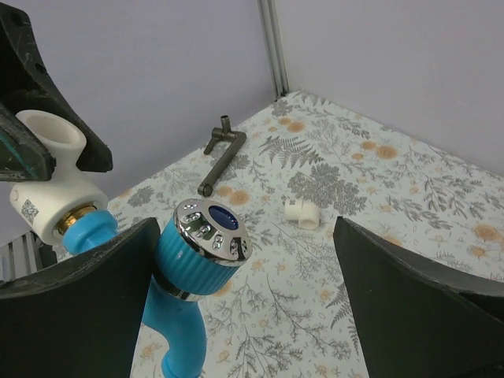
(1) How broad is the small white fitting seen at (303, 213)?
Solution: 5.7 cm
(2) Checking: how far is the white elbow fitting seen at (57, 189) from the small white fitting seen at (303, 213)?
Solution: 40.4 cm
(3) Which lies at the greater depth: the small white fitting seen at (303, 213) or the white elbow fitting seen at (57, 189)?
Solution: the small white fitting
